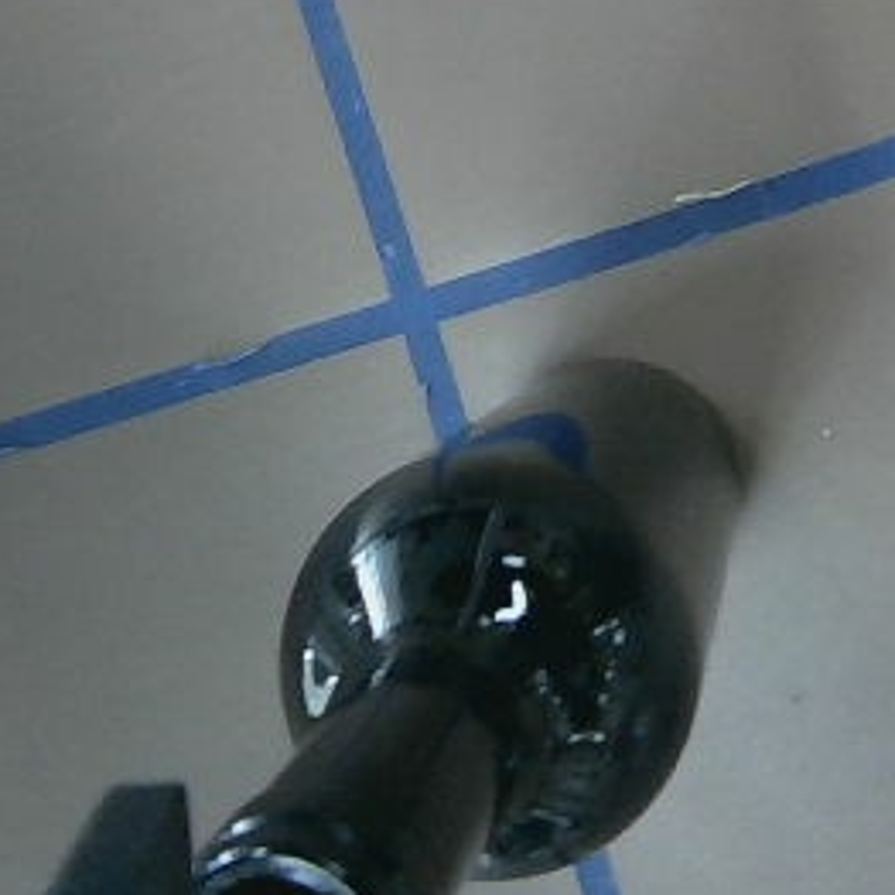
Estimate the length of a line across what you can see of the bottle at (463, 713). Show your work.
Real span: about 6.8 cm
Opposite edges: (280, 649), (660, 782)
Apparent span = sqrt((660 - 280)^2 + (782 - 649)^2) = 403 px
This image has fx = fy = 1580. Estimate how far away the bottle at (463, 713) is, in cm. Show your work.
Distance from the camera = focal length * real span / apparent span = 1580 * 6.8 / 403 = 26.7 cm
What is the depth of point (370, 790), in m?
0.195
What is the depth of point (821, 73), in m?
0.399
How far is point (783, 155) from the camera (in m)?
0.402
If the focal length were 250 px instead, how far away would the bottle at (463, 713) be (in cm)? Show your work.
Distance from the camera = focal length * real span / apparent span = 250 * 6.8 / 403 = 4.2 cm
